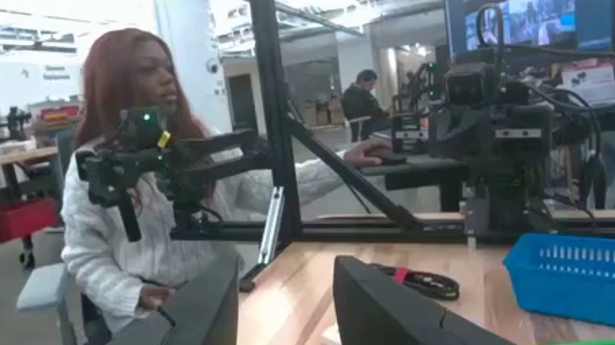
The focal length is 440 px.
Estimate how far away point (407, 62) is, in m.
4.056
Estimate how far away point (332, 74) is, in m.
4.232
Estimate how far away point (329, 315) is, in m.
0.542
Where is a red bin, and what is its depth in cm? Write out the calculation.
Position in the image: (0, 224)
Endpoints: (7, 203), (15, 238)
Apparent span = √((15 - 7)² + (238 - 203)²) = 36 px
Physical span ≈ 24.5 cm
Distance = focal length × physical span / apparent span = 440 × 24.5 / 36 = 299.4 cm
